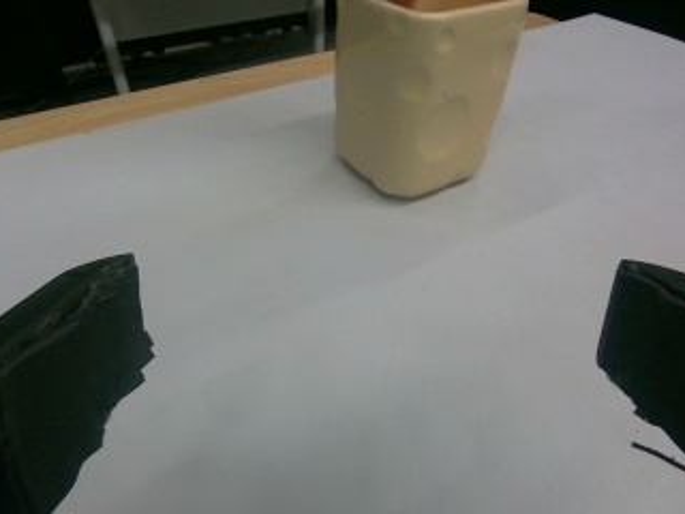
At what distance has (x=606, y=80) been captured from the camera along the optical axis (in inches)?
17.24

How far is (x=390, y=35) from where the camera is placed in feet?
0.753

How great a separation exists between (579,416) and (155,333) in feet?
0.624

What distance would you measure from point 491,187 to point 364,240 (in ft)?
0.336

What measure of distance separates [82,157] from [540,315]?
311 millimetres

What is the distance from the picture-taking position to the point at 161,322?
0.221 meters

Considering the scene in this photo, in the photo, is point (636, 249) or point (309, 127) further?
point (309, 127)

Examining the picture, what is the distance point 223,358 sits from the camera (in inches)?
8.18

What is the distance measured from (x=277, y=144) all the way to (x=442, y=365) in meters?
0.207

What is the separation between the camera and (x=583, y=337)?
0.224 m

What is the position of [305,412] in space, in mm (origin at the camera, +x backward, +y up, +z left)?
(-191, -64, 16)

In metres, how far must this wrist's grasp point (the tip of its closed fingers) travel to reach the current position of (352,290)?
0.127

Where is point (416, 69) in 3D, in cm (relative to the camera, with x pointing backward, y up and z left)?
(-23.2, 9.3, -3.7)

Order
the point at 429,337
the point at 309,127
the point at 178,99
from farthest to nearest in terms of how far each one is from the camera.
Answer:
the point at 178,99 → the point at 309,127 → the point at 429,337

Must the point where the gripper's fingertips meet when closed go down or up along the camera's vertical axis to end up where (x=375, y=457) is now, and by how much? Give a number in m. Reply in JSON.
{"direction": "down", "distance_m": 0.070}

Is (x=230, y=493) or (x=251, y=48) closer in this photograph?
(x=230, y=493)

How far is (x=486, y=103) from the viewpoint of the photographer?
26.7cm

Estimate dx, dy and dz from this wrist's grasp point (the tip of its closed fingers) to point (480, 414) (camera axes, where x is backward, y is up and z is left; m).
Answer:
(-0.080, -0.058, -0.051)

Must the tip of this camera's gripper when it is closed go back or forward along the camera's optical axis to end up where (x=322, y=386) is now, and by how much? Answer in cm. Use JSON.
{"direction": "forward", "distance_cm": 8.6}

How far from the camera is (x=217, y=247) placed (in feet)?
0.853

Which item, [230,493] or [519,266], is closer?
[230,493]

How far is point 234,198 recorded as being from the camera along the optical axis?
0.293 m

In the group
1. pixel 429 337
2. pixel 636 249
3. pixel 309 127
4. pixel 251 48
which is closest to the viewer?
pixel 429 337

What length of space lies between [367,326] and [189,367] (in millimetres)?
84

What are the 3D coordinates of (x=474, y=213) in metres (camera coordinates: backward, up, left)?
(-0.290, 0.027, -0.081)

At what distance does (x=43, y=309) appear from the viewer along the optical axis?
0.217ft

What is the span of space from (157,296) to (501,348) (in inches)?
6.70
